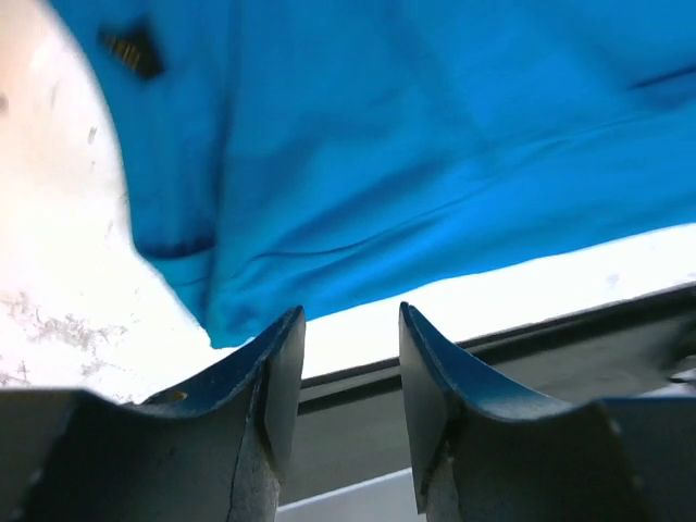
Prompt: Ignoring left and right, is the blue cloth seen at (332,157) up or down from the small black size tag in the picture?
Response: down

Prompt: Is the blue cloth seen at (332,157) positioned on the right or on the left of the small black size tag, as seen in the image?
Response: right

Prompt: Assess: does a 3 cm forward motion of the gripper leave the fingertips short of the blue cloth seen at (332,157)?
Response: yep

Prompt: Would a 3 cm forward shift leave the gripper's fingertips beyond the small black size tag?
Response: nope

